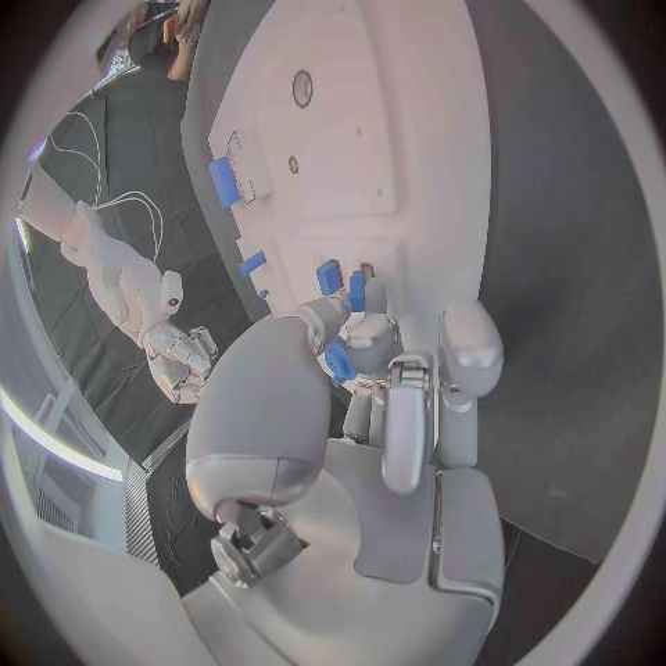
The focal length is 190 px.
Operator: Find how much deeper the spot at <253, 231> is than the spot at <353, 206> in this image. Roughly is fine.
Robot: ~6 inches
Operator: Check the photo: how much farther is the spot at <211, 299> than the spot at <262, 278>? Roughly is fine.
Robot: ~29 inches
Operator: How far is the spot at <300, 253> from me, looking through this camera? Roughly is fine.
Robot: ~8 inches
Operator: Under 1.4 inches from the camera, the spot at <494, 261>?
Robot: nope
